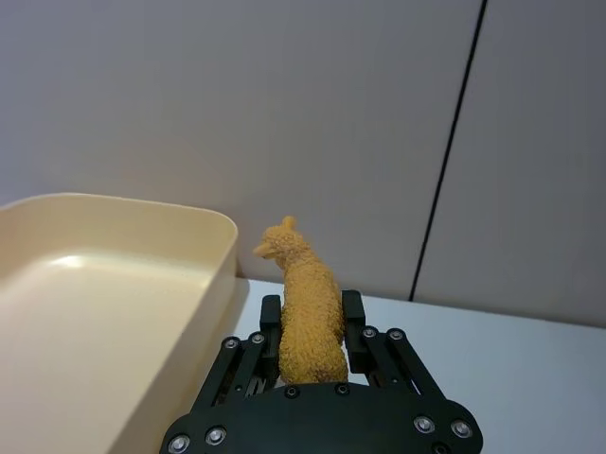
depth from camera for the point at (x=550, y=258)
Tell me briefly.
Looks like 38.4 cm.
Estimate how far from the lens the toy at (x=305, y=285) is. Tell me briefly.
16.8 cm from the camera.
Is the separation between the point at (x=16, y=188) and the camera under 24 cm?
no
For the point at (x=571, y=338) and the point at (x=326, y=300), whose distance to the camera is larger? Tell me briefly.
The point at (x=571, y=338) is farther.
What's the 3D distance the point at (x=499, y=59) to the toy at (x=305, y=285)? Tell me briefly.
Somewhere around 27.1 cm.
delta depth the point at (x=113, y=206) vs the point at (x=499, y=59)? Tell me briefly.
I'd say 9.4 cm.
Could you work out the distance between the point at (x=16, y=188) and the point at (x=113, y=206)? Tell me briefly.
Roughly 12.6 cm in a straight line.
